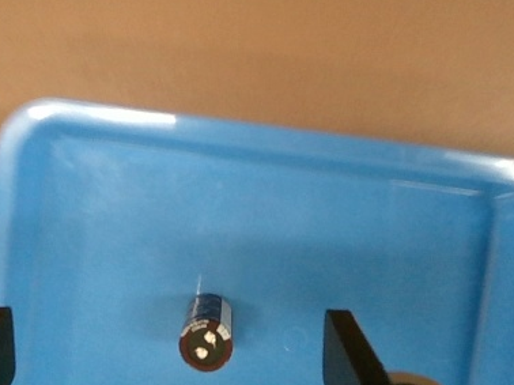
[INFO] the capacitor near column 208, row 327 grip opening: 3 cm
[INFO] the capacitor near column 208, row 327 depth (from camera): 29 cm
